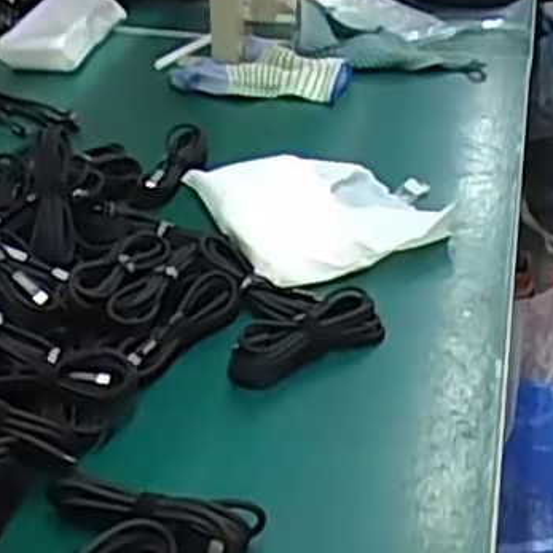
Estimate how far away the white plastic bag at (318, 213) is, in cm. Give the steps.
Edge pixels: (183, 178), (455, 203)
Physical size ≈ 22.1 cm
Size in the image = sqrt((455 - 183)^2 + (203 - 178)^2) = 273 px
Focal length ≈ 970 px
Distance = focal length * physical size / size in the image = 970 * 22.1 / 273 = 78.5 cm
